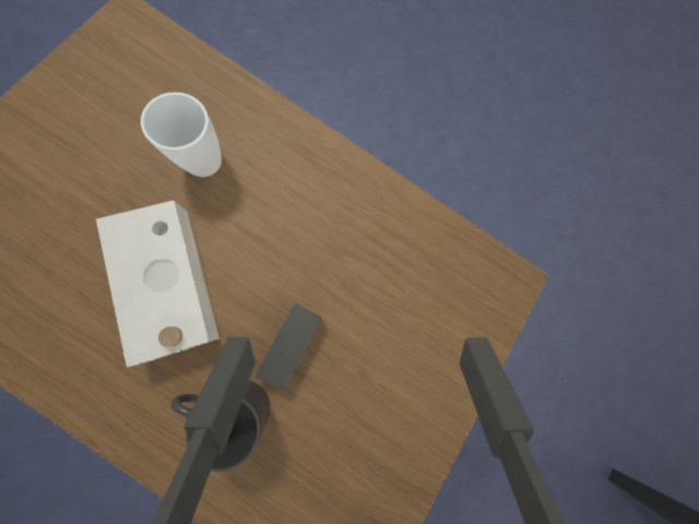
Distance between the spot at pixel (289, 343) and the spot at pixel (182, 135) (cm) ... 34.5 cm
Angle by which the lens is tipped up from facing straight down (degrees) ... 12 degrees
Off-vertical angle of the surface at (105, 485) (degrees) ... 90 degrees
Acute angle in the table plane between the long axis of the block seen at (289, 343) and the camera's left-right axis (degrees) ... 63 degrees
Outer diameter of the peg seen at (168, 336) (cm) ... 2.5 cm
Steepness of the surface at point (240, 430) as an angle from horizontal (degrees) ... 0 degrees
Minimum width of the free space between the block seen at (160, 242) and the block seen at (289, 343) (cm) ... 7.3 cm
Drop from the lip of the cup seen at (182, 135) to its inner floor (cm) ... 9.7 cm
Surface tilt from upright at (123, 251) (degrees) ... 90 degrees
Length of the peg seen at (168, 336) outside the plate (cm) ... 1.0 cm
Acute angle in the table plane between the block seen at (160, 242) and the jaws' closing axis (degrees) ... 72 degrees
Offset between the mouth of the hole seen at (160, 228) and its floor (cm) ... 1.8 cm
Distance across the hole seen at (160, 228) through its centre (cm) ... 2.1 cm
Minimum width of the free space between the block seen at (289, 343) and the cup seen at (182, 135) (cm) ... 23.4 cm
